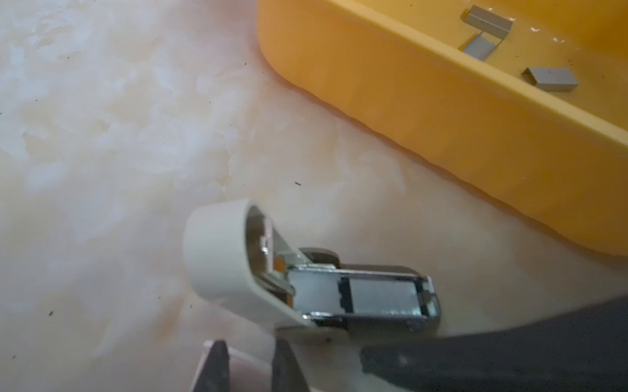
The distance from the camera to the spot at pixel (x=178, y=36) is 19.3 cm.
Checking the spot at pixel (x=451, y=69) against the spot at pixel (x=421, y=190), the one with less depth is the spot at pixel (x=451, y=69).
In this image, the depth of the spot at pixel (x=58, y=120) is roughly 15.2 cm.
